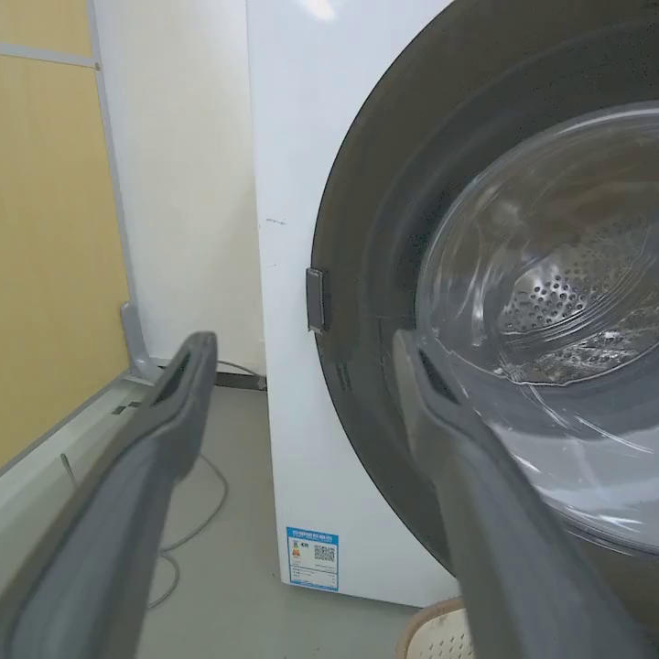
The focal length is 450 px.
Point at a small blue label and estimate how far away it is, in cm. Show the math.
Position in the image: (311, 547)
Edge pixels: (289, 558), (337, 559)
Size in pixels = √((337 − 289)² + (559 − 558)²) = 48 px
True size ≈ 6.5 cm
Depth = focal length × true size ÷ size in pixels = 450 × 6.5 ÷ 48 = 60.9 cm
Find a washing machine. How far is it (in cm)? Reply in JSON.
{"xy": [579, 181], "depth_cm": 36.9}
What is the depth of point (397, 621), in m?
0.583
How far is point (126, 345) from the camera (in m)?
1.079
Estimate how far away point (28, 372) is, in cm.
81.1
